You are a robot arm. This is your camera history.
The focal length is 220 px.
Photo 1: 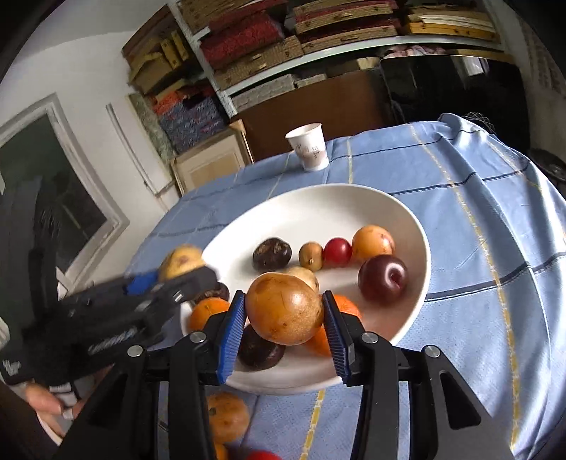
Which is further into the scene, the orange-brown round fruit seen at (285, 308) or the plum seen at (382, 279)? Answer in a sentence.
The plum is more distant.

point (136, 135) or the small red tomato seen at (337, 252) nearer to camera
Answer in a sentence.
The small red tomato seen at (337, 252) is closer.

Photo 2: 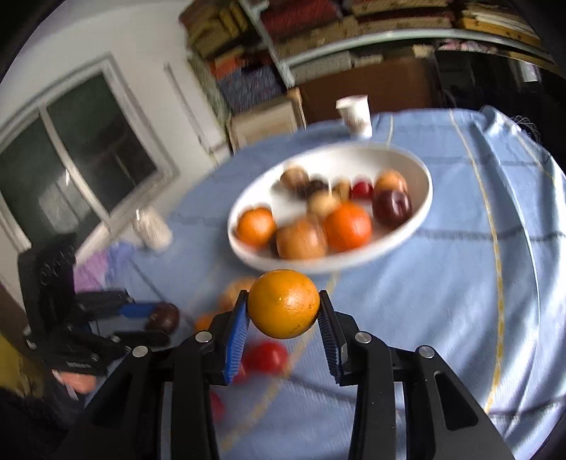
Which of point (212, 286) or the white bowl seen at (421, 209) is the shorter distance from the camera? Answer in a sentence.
The white bowl seen at (421, 209) is the nearer one.

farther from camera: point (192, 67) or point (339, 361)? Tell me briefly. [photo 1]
Point (192, 67), by depth.

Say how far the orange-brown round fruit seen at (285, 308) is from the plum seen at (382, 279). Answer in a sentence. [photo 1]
I'd say 80 millimeters.

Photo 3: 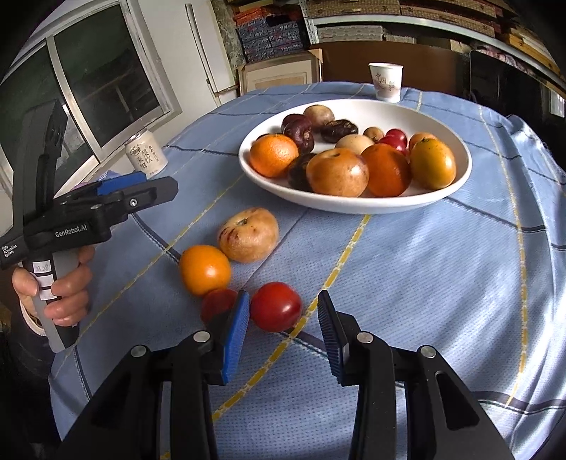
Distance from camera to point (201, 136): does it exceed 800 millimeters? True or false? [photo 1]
true

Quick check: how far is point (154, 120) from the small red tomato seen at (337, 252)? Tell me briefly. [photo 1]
Looks like 1775 millimeters.

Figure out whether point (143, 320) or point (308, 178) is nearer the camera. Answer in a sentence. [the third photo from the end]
Point (143, 320) is in front.

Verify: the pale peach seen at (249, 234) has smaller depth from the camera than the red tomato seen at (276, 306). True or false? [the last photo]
false

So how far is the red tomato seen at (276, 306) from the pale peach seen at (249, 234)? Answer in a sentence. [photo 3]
The distance is about 56 millimeters.

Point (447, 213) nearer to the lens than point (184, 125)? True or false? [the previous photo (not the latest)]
true

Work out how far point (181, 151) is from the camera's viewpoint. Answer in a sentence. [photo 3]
The camera is 388 millimeters from point (181, 151).

